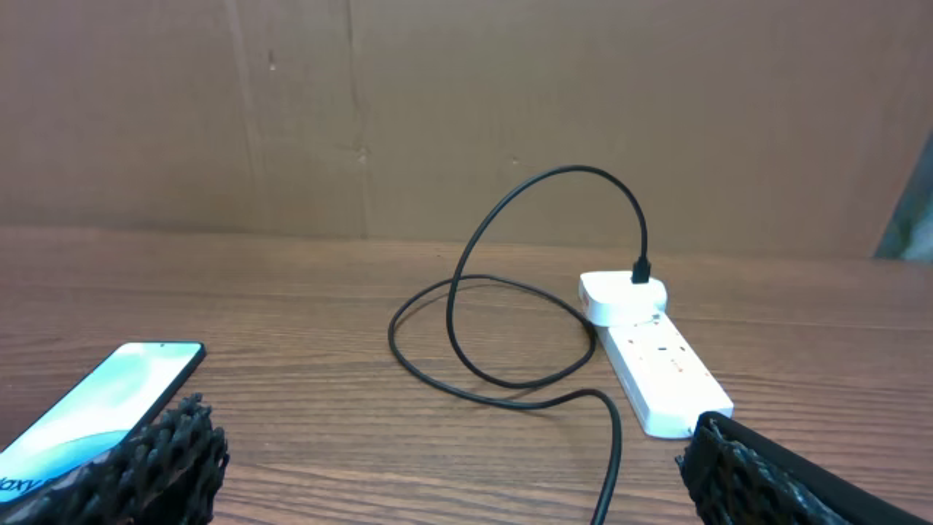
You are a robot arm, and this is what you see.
Give the along-axis distance from the fingertip plane to the phone. Measure in centimetres. Answer in JSON.
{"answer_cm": 20.7}
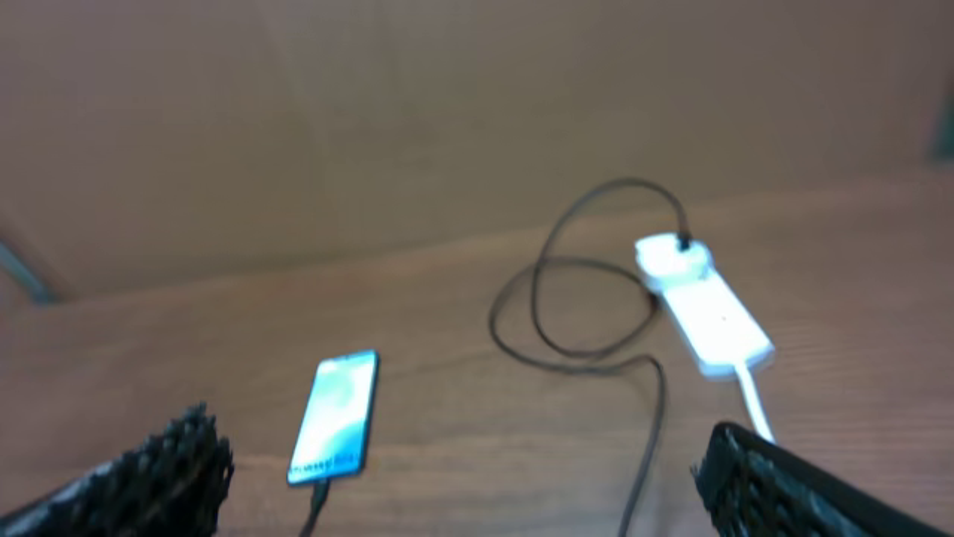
Give the along-axis distance from the fingertip plane to the phone @ (333, 434). Measure in centimetres. Answer in JSON.
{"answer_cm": 29.4}
